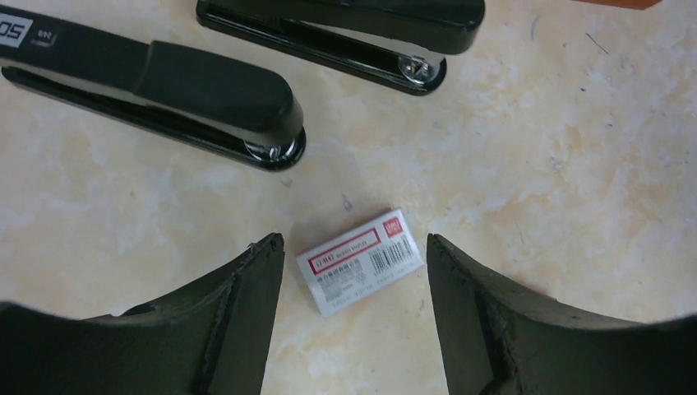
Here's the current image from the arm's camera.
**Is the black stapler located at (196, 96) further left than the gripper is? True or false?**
true

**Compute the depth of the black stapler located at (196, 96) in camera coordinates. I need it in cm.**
The depth is 14.0 centimeters.

